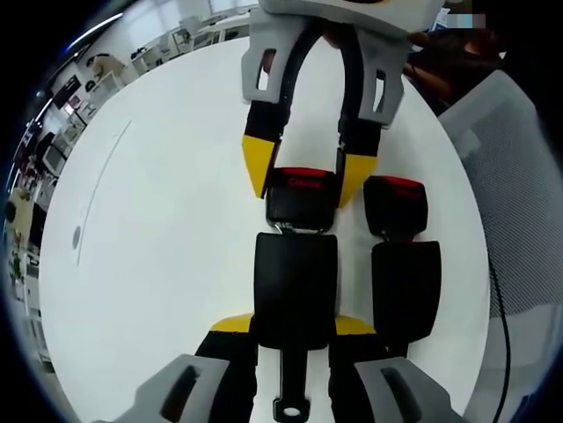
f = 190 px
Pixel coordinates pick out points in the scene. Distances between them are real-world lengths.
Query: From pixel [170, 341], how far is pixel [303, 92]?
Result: distance from pixel [170, 341] to pixel [303, 92] is roughly 31.9 centimetres
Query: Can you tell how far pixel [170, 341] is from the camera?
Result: The distance between the lens and pixel [170, 341] is 11.8 centimetres.
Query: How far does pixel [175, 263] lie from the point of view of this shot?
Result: The distance from the camera to pixel [175, 263] is 14.0 centimetres.
